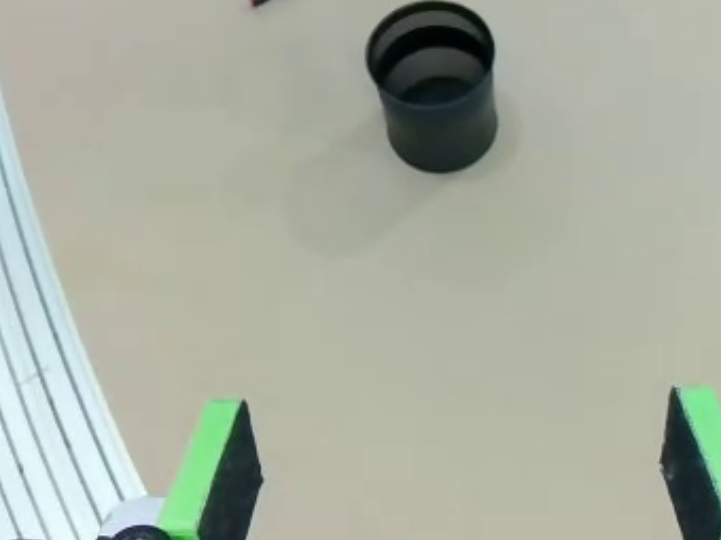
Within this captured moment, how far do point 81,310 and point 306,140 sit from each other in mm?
217

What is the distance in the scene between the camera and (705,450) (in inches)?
4.43

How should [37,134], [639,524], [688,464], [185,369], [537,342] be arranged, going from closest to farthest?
[688,464] < [639,524] < [537,342] < [185,369] < [37,134]

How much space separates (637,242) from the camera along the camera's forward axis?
50.8 centimetres

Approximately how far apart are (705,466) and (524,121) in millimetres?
467

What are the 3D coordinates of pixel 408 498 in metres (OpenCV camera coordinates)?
(0.029, 0.149, 0.486)

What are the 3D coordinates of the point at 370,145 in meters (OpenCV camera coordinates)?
(0.007, -0.093, 0.567)

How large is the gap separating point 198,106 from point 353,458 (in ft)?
0.989

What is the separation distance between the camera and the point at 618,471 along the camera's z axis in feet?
1.529

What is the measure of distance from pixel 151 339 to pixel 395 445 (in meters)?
0.193

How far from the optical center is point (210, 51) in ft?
2.027

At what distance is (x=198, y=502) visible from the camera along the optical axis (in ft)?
0.380

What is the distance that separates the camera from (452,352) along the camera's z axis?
509 mm

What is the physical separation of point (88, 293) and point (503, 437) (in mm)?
325

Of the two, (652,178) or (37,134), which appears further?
(37,134)

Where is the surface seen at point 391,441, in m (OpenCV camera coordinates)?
(0.019, 0.113, 0.499)

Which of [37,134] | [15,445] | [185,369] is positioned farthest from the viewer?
[15,445]

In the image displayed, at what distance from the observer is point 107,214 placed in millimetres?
588

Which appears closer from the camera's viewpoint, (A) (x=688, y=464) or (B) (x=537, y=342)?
(A) (x=688, y=464)

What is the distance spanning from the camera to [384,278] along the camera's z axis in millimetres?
534

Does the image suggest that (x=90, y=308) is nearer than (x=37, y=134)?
Yes

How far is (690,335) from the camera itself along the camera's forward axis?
0.482 m

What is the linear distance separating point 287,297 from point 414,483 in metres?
0.156
